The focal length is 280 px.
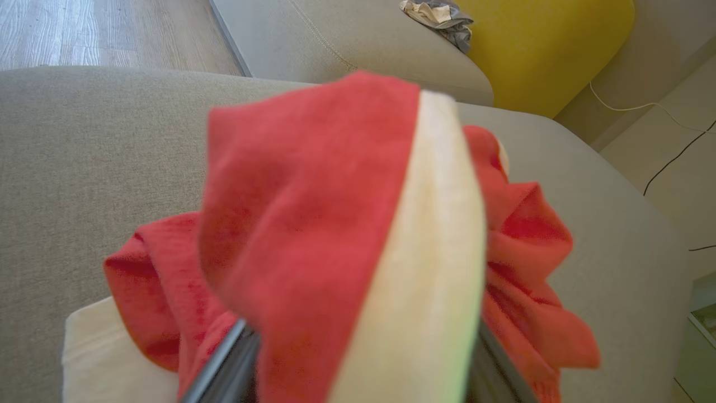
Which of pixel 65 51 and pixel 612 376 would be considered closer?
pixel 612 376

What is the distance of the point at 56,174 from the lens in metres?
0.160

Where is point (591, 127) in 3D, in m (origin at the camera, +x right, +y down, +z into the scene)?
(0.719, -0.227, 0.835)

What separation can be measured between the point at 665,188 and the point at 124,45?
178.1cm

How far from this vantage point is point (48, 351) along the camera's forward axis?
0.110 meters

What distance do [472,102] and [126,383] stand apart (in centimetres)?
73.2

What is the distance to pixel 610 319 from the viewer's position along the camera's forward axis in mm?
261

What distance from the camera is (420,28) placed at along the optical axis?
67.2cm

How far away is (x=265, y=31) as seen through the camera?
0.636 metres

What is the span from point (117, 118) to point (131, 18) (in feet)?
3.423

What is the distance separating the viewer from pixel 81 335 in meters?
0.117

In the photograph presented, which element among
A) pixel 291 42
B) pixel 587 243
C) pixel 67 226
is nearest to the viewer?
pixel 67 226

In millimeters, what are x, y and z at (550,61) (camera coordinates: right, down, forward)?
(487, -354, 685)

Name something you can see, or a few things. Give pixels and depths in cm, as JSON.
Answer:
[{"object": "seat", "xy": [84, 157], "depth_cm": 17.3}]

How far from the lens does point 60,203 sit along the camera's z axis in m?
0.150

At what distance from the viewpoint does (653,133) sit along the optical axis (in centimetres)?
85.2

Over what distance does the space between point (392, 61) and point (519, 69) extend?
0.416m

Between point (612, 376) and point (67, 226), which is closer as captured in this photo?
point (67, 226)
